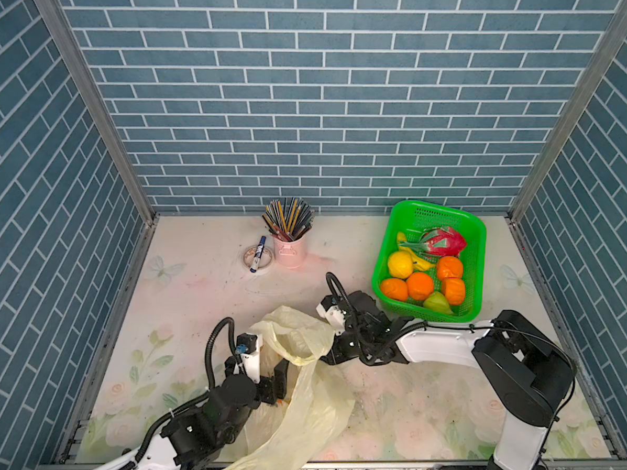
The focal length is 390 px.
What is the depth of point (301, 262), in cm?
110.2
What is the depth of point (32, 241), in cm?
76.6
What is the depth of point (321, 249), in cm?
115.0
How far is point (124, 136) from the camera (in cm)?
105.2
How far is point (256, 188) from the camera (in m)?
1.187
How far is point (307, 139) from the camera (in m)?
1.055
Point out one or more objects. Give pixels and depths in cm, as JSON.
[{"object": "red dragon fruit", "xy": [439, 241], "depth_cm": 106.8}, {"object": "bundle of coloured pencils", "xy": [289, 220], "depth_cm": 105.6}]
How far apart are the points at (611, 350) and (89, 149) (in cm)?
132.9
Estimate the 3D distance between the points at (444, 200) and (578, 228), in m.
0.377
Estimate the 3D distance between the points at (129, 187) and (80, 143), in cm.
23.8
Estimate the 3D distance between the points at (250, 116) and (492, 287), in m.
0.803
